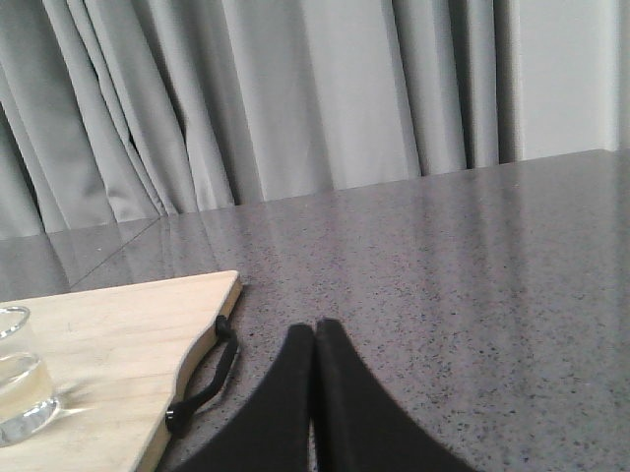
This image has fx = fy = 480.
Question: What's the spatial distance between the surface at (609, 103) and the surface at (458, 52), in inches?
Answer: 8.7

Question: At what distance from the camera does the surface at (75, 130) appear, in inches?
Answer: 30.2

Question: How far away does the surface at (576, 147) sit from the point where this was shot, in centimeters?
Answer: 70.8

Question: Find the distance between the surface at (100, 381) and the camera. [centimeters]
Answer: 30.3

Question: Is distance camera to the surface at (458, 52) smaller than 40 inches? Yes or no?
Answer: Yes

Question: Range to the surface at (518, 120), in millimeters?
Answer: 706

